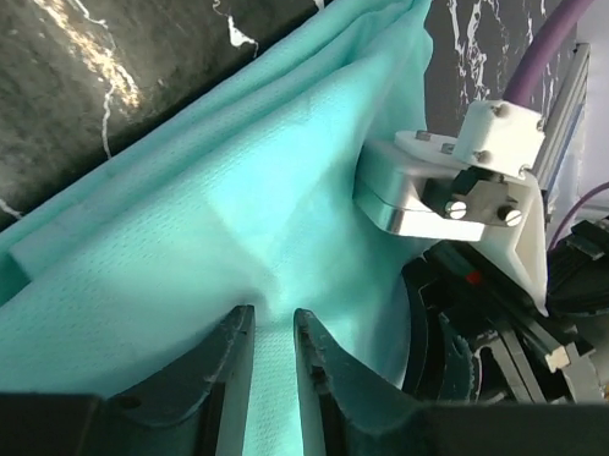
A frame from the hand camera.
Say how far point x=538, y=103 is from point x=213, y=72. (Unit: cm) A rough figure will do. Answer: 41
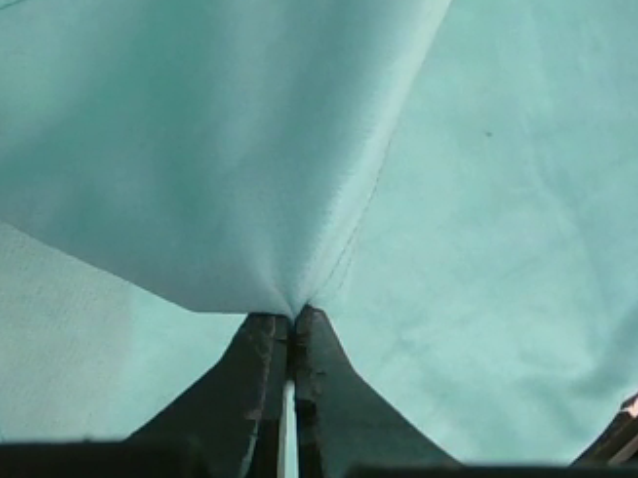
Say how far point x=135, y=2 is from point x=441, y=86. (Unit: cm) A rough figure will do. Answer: 13
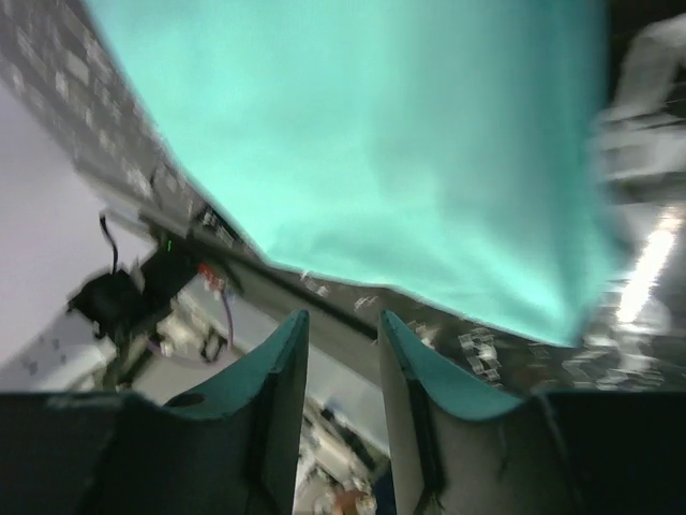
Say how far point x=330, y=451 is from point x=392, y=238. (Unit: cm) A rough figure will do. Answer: 105
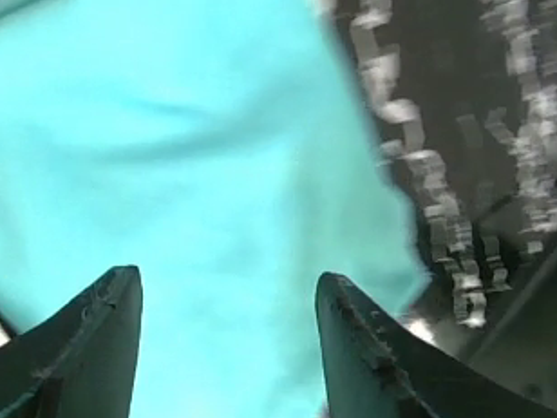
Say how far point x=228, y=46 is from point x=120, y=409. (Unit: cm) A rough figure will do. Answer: 20
